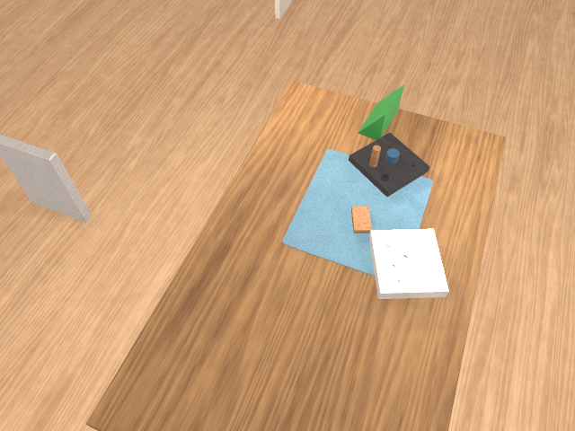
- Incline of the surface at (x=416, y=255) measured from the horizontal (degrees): 0
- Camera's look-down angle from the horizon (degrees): 55
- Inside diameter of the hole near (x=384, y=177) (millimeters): 24
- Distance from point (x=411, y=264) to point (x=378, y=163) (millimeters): 300
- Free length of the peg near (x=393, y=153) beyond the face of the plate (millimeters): 23
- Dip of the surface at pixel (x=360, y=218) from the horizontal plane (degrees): 0
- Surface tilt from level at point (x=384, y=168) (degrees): 0
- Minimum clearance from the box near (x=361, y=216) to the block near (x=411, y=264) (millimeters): 8
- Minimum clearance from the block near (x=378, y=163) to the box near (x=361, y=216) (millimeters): 64
